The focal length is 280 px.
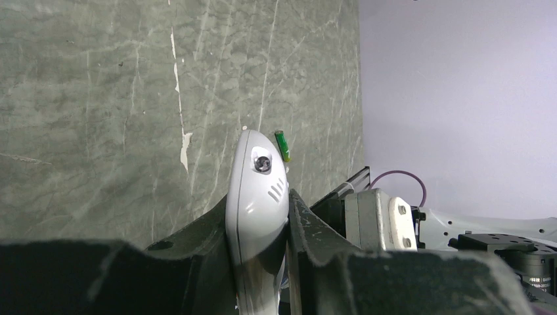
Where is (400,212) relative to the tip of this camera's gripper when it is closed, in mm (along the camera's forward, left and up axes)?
(21, -80, -15)

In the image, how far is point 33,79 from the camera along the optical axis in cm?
14.7

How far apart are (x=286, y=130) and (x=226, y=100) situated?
124 mm

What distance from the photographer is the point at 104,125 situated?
0.587 ft

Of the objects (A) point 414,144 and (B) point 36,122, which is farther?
(A) point 414,144

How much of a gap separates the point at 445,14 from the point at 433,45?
6.8 centimetres

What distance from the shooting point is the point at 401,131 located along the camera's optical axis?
726 millimetres

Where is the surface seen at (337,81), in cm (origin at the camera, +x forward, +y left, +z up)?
(56.8, -11.9, 15.6)

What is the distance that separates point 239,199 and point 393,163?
729mm

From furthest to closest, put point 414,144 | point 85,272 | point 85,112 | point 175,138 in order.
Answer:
point 414,144 > point 175,138 > point 85,112 > point 85,272

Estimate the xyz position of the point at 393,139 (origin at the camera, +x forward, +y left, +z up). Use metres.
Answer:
(0.740, -0.302, 0.052)

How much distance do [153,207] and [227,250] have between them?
13.7 cm

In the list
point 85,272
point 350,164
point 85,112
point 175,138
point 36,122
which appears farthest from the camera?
point 350,164

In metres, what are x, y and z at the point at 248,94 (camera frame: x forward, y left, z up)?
(0.311, 0.032, 0.071)

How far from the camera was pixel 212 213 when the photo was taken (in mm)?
106

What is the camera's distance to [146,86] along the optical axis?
204 millimetres

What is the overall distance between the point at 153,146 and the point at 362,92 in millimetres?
658

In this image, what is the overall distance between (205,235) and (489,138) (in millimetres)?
743

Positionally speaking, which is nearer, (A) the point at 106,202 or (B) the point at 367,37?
(A) the point at 106,202

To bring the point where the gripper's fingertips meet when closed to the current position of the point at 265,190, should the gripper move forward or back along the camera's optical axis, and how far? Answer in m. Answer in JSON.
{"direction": "back", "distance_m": 0.051}

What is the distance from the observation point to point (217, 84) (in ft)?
0.877

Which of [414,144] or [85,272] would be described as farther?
[414,144]

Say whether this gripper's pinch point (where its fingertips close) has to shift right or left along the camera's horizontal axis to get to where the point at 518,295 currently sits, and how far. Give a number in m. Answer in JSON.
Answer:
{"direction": "right", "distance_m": 0.033}

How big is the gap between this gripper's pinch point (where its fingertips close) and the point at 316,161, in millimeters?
334

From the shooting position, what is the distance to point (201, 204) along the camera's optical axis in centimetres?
25.2

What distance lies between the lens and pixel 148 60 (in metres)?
0.206

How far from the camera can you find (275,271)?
11.1 centimetres
